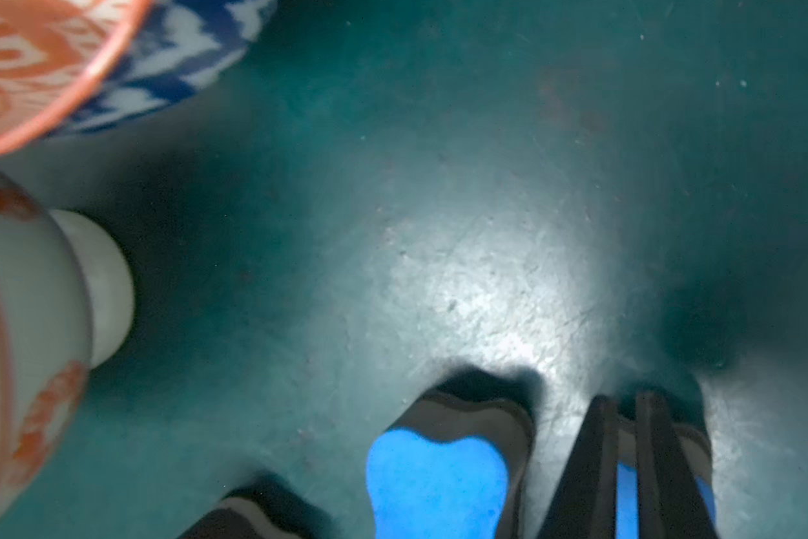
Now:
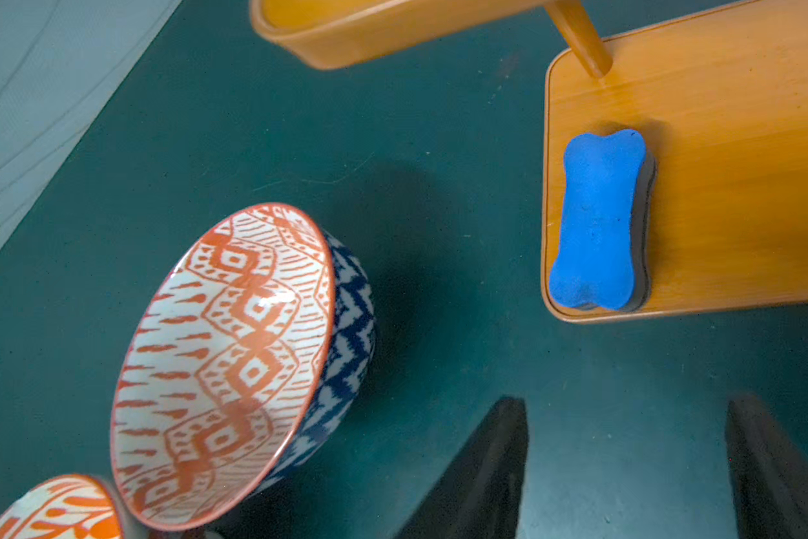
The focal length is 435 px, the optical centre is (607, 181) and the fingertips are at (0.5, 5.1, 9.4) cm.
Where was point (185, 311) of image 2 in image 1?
out of view
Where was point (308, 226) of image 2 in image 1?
out of view
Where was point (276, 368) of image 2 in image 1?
out of view
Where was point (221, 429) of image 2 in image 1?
[0, 39]
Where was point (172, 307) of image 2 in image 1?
out of view
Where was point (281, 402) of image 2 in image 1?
[120, 11]
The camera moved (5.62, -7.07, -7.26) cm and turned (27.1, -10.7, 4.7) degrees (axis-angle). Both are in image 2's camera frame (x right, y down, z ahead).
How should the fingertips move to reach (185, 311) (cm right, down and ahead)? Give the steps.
Match in image 1: out of view, so can't triangulate
Depth ≈ 20.9 cm
Right of the camera ≈ -20.4 cm
Down from the camera ≈ 5.8 cm
From the fingertips = (right, down, depth) − fingertips = (-20.4, 5.8, 20.9) − (0.5, 5.1, 9.4) = (-20.9, 0.7, 11.5) cm
Would the fingertips close on that exact spot? no
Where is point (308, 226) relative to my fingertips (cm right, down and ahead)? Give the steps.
Match in image 1: out of view, so can't triangulate
Depth ≈ 19.0 cm
Right of the camera ≈ -13.1 cm
Down from the camera ≈ 1.8 cm
From the fingertips = (right, down, depth) − fingertips = (-13.1, 1.8, 19.0) − (0.5, 5.1, 9.4) = (-13.6, -3.3, 9.6) cm
Would the fingertips close on that exact spot? no
